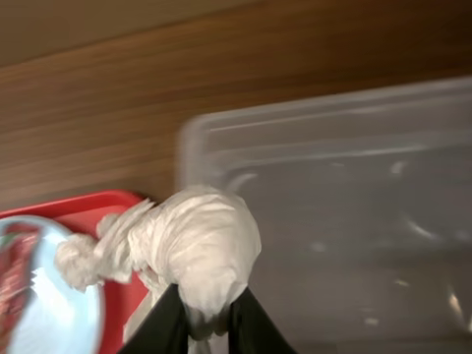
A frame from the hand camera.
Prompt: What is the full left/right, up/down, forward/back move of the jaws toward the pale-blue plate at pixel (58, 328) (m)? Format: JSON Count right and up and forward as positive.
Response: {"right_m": -0.139, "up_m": -0.181, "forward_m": 0.136}

